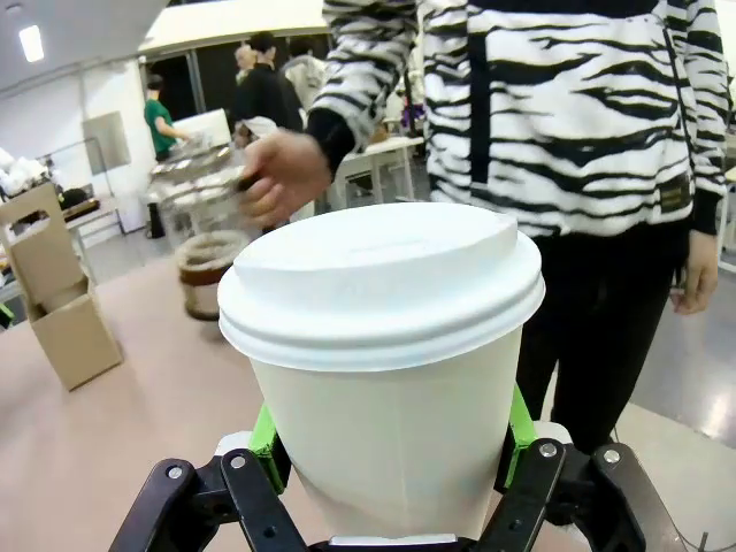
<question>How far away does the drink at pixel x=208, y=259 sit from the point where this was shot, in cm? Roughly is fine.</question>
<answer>It's about 39 cm away.</answer>
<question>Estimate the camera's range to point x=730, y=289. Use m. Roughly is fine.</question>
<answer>Somewhere near 1.72 m.</answer>
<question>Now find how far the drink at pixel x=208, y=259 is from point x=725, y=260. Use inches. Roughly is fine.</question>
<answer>115 in</answer>
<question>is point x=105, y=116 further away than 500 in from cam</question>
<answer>No.</answer>
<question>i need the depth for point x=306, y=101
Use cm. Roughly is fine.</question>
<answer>Somewhere near 302 cm.</answer>
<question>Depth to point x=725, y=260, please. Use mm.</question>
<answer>1984 mm, roughly.</answer>
